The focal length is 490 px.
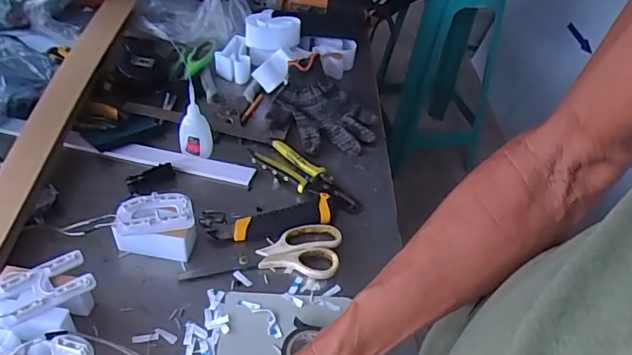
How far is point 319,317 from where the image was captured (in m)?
0.519

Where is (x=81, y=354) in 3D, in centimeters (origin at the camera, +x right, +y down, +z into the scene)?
(-20.2, 15.3, 42.4)

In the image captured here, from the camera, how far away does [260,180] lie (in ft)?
2.216

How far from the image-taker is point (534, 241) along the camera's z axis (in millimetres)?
362

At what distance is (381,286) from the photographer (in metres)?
0.354

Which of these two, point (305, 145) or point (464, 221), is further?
point (305, 145)

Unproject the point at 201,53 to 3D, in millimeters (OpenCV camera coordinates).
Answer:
(-208, -224, 890)

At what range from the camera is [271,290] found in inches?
21.51

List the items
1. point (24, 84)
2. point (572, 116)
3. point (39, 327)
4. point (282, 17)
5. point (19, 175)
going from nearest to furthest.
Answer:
point (572, 116)
point (39, 327)
point (19, 175)
point (24, 84)
point (282, 17)

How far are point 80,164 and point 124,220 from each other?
0.186m

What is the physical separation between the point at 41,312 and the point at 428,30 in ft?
4.699

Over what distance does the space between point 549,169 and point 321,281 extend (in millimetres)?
288

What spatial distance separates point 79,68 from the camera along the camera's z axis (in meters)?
0.796

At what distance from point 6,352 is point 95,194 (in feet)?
0.788

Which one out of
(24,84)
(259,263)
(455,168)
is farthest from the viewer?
(455,168)

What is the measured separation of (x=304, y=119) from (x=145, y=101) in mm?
262

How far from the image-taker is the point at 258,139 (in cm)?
73.0

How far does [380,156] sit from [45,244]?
17.91 inches

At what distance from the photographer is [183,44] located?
87.3 centimetres

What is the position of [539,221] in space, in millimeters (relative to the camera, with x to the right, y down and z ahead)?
(164, 32, 360)

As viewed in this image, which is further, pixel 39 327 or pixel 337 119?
pixel 337 119

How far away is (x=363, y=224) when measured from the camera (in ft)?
2.071

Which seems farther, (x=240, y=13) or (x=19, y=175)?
(x=240, y=13)
